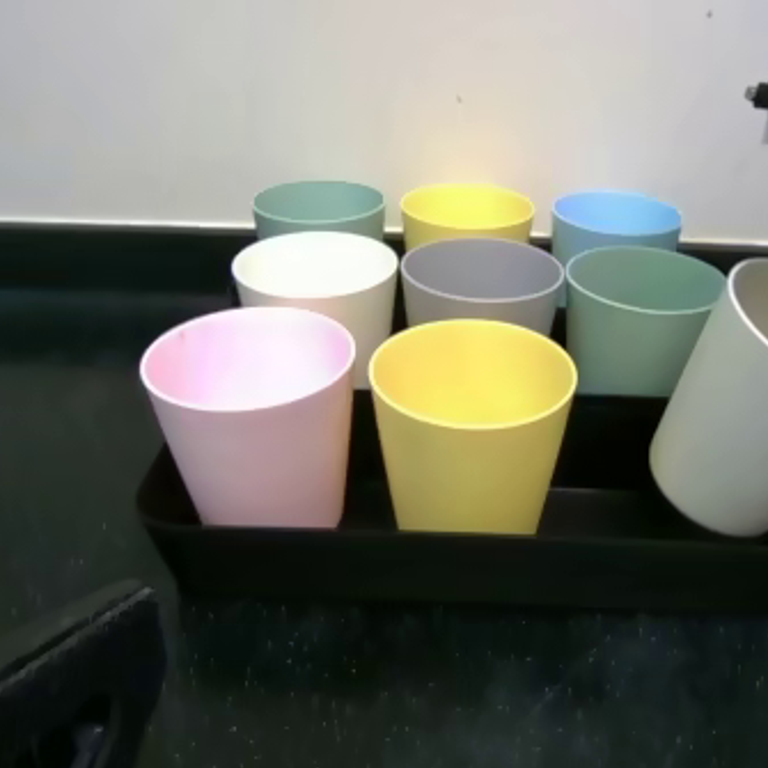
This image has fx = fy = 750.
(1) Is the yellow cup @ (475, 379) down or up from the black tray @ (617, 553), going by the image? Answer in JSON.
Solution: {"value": "up"}
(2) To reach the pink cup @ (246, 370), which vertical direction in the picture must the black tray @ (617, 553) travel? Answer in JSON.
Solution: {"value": "up"}
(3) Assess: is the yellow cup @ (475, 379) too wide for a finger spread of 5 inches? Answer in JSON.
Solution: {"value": false}
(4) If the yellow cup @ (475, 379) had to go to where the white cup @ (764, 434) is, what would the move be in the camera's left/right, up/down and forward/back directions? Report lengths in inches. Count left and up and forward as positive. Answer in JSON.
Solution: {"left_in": -3.6, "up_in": -0.8, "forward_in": -2.5}
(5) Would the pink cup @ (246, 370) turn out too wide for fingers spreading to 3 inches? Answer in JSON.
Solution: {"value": false}
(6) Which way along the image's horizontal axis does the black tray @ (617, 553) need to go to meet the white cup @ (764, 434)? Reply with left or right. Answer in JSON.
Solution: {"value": "right"}
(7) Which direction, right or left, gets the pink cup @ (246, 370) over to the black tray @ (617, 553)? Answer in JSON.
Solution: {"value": "right"}
